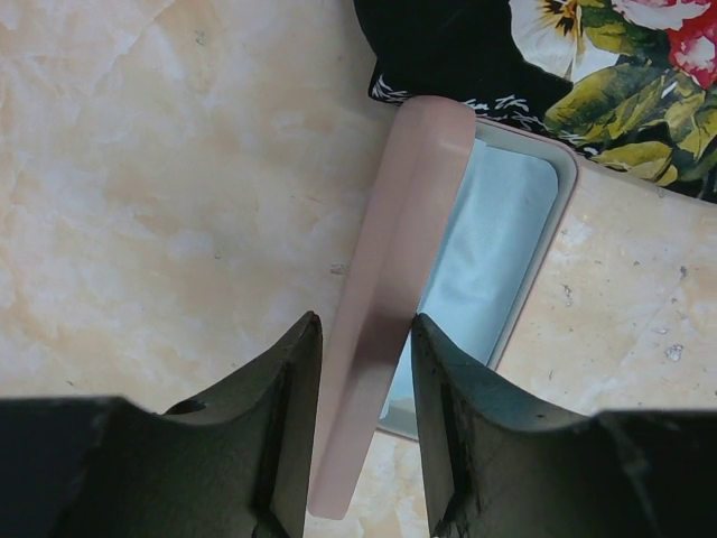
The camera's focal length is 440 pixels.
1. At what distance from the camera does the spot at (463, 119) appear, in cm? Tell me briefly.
It's 12.4 cm away.
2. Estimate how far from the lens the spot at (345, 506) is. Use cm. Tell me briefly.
Estimated at 17.2 cm.
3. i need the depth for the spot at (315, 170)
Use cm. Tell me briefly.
Close to 20.7 cm.
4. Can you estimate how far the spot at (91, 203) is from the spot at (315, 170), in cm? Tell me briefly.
The distance is about 11.8 cm.
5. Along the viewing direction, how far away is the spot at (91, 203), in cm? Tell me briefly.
Approximately 22.1 cm.
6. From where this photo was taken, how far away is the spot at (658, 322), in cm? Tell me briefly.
21.7 cm from the camera.
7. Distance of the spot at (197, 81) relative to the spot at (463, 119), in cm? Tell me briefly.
Approximately 13.5 cm.
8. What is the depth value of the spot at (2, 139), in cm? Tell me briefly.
21.4 cm or so.
